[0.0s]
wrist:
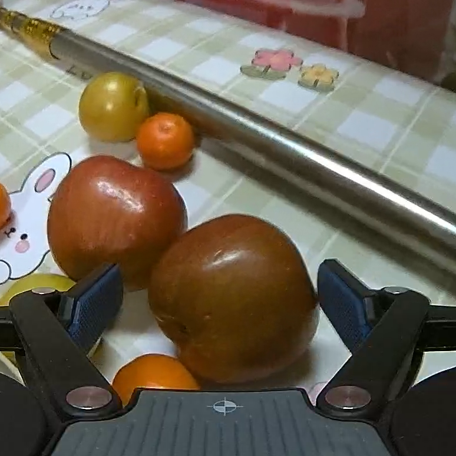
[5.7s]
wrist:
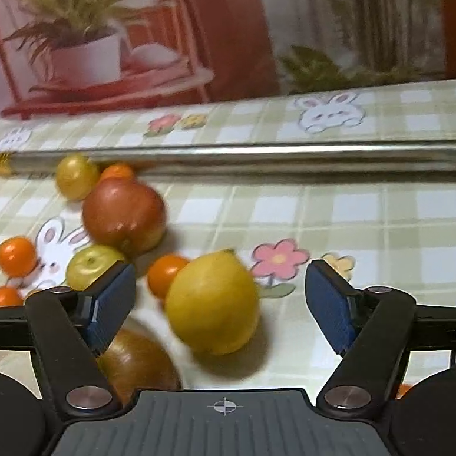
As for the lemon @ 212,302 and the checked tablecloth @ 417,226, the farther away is the checked tablecloth.
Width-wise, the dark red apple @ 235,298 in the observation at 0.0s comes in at 58mm.
